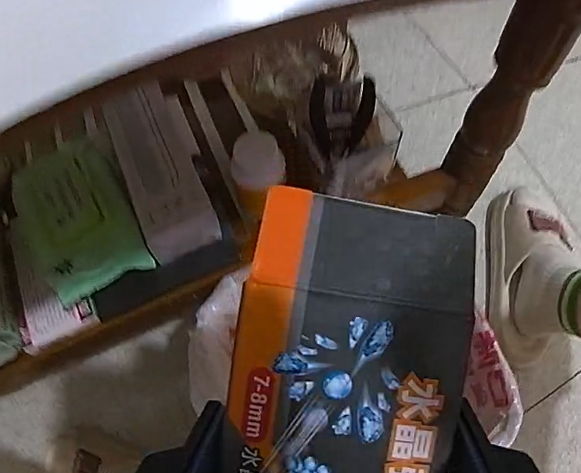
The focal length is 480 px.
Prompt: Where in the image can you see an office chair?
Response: I can't spot any office chair.

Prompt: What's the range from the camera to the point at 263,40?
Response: About 13.4 centimeters from the camera.

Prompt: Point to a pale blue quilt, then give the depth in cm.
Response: I don't see any pale blue quilt in this image.

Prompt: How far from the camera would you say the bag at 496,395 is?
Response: Approximately 36.6 centimeters.

